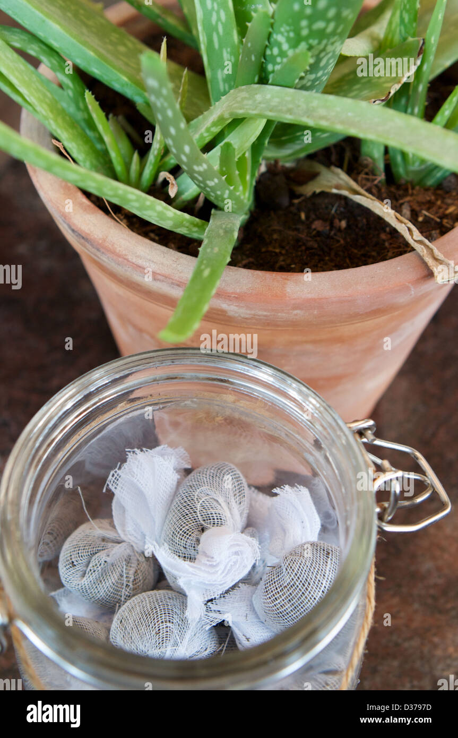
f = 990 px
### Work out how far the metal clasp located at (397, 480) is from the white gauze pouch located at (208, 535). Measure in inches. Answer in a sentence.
The segment joining the metal clasp located at (397, 480) and the white gauze pouch located at (208, 535) has a length of 2.4 in.

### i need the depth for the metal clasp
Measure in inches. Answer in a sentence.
The distance from the camera to the metal clasp is 11.9 in.

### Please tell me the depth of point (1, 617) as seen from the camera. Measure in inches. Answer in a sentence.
Point (1, 617) sits 10.5 in from the camera.

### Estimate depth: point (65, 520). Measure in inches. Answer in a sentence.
The camera sees point (65, 520) at a depth of 12.0 in.

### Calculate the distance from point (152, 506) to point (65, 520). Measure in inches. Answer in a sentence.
Point (152, 506) and point (65, 520) sit about 1.1 in from each other.

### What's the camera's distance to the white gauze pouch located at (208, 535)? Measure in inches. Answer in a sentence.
The range from the camera to the white gauze pouch located at (208, 535) is 11.3 in.

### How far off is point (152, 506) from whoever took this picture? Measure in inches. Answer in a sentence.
From where the picture was taken, point (152, 506) is about 11.8 in away.

